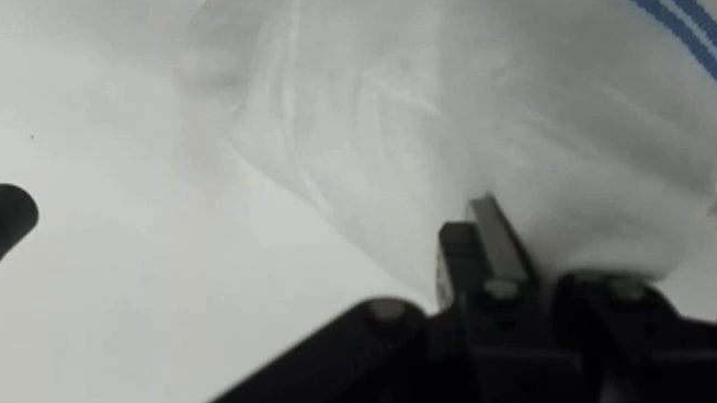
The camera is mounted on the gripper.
<question>What's the straight distance from the point at (633, 20) over to the round white bench seen at (100, 241)? I need it in centimetres. Leave out the unit.</question>
<answer>45.6</answer>
<question>Please tell me the depth of the round white bench seen at (100, 241) as seen from the camera. I need it in centimetres. Leave out the unit.</question>
<answer>55.9</answer>
<question>Who's farther from the camera here, the white cloth seen at (497, 66) or the point at (663, 310)?</question>
<answer>white cloth seen at (497, 66)</answer>
<question>Does the point at (13, 58) lie farther from the camera than the point at (633, 20)? (yes/no)</question>
<answer>Yes</answer>
<question>depth of the point at (183, 255) relative to the point at (541, 162), how much more
I need it in centimetres. Leave out the unit.</question>
<answer>39.0</answer>
<question>How far away does the point at (291, 375) sit from the point where this was shot? I need it in centimetres. Leave out the unit.</question>
<answer>10.8</answer>
<question>the depth at the point at (371, 347)? I need it in centimetres. Leave out the unit.</question>
<answer>11.4</answer>
